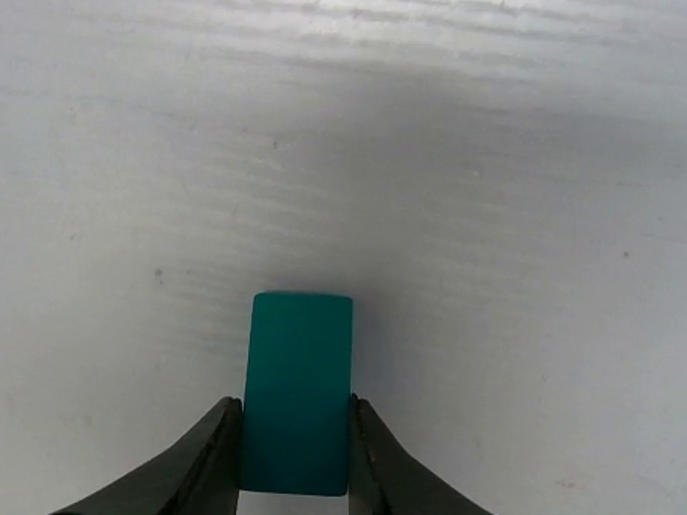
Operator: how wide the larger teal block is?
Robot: 1.0 inches.
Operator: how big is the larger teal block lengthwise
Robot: 1.9 inches.
